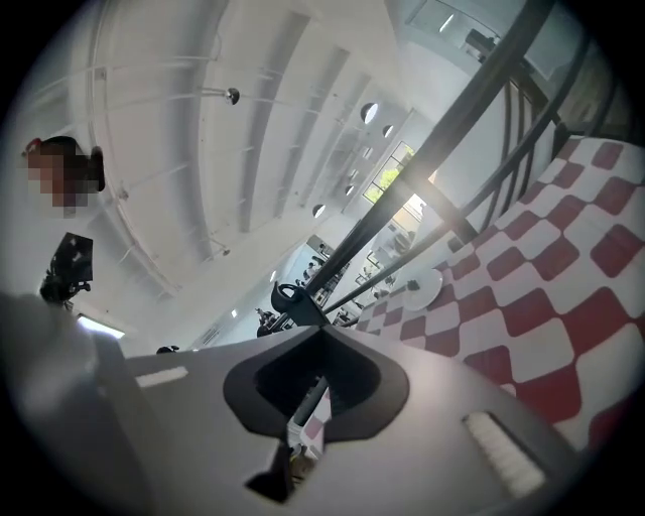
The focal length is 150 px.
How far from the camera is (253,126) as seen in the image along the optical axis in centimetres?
253.6

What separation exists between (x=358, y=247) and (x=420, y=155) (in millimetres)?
435

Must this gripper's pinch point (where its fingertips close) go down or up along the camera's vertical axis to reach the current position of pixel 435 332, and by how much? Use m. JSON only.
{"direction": "down", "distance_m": 0.136}

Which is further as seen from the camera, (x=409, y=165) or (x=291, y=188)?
(x=291, y=188)

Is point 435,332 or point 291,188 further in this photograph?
point 291,188

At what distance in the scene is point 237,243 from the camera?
444.1cm

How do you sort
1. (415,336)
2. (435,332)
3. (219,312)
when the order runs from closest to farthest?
(435,332) → (415,336) → (219,312)

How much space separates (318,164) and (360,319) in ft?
18.890

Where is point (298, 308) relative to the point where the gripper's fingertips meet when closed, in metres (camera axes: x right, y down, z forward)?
(-0.139, 0.265, 0.755)

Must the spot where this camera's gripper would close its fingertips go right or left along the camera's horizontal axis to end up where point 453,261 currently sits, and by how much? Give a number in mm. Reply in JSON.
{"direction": "right", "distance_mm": 419}

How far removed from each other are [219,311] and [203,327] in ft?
1.976

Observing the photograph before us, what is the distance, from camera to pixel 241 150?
2718 mm

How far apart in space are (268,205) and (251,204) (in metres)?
0.975

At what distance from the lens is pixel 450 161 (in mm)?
1241

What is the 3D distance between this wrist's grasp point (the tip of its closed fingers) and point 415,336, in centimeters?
39.2

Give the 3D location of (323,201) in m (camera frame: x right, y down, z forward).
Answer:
(-0.038, -2.445, 6.761)

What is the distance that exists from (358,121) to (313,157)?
2.137 meters

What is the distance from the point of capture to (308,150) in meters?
4.229

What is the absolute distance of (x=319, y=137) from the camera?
4.090 metres

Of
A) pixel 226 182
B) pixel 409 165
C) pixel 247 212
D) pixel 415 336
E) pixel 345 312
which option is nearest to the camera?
pixel 415 336

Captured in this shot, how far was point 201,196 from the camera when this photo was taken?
8.177 feet

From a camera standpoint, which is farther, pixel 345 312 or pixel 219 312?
pixel 345 312

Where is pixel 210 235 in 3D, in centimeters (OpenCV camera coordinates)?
(-292.3, -49.6, 339.7)

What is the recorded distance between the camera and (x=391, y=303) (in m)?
0.580

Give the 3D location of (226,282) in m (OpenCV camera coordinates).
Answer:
(-2.705, 0.780, 3.795)

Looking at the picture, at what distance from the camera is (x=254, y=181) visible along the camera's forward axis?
11.801ft

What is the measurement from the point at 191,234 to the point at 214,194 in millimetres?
1094
